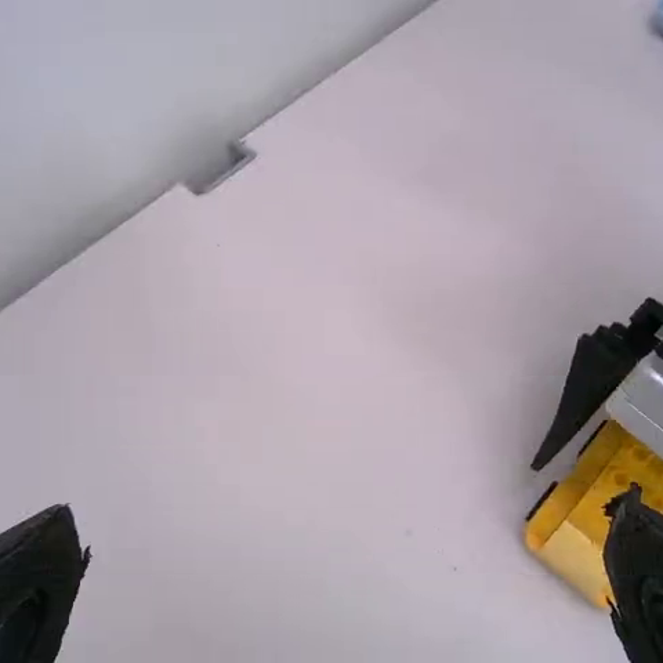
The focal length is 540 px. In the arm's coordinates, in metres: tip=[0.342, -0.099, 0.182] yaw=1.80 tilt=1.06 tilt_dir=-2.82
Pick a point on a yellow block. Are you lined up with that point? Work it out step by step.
Yellow block: pixel (567, 532)
Spot straight below the gripper: (419, 639)
Error right in the image ≈ 0.076 m
Error up in the image ≈ 0.041 m
Image right, in the arm's axes = (cos(yaw), sin(yaw)) = (cos(1.80), sin(1.80)) = (-0.227, 0.974)
Image up, in the arm's axes = (-sin(yaw), cos(yaw)) = (-0.974, -0.227)
Move = error right × image right + error up × image up = 0.076 × (-0.227, 0.974) + 0.041 × (-0.974, -0.227) = (-0.057, 0.065) m
Target = tip + move = (0.342, -0.099) + (-0.057, 0.065) = (0.285, -0.034) m
Length of the move = √((-0.057)² + 0.065²) = 0.086 m
Lined up (within 0.02 m)? 0.086 ≥ 0.02, so no
